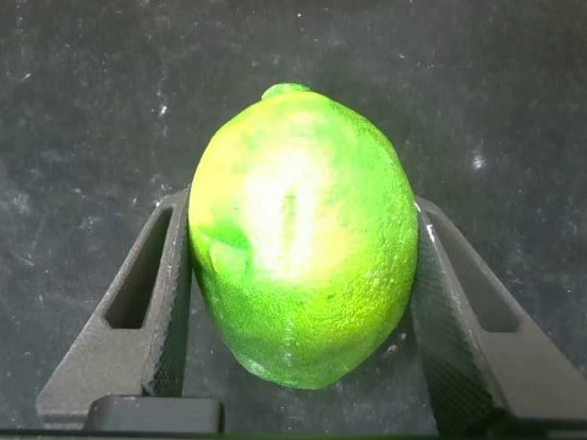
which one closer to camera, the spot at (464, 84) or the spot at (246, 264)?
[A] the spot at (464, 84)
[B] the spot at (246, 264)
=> [B]
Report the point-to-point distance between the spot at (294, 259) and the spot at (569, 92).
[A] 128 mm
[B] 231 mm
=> [A]
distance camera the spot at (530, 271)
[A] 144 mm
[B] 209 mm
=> [A]
